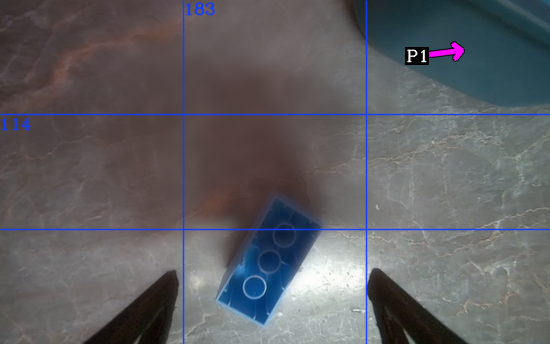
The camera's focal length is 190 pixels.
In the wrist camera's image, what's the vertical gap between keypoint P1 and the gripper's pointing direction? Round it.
9 cm up
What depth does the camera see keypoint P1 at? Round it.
around 8 cm
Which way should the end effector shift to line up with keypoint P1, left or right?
right
